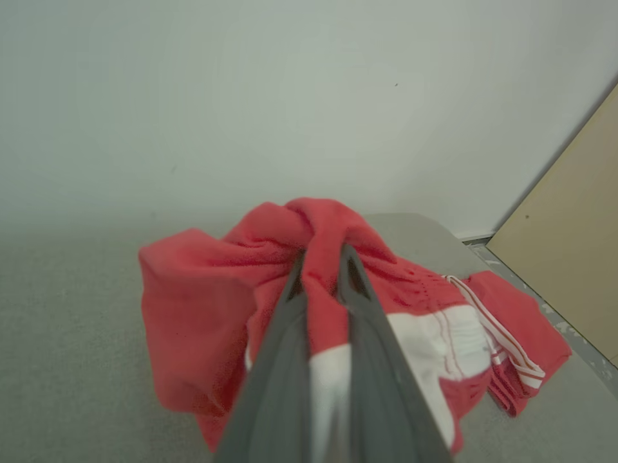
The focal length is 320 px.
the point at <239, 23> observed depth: 39 cm
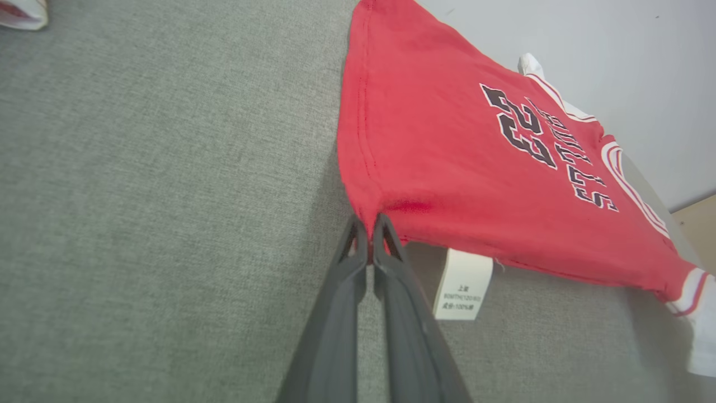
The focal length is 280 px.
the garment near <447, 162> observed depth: 17 cm
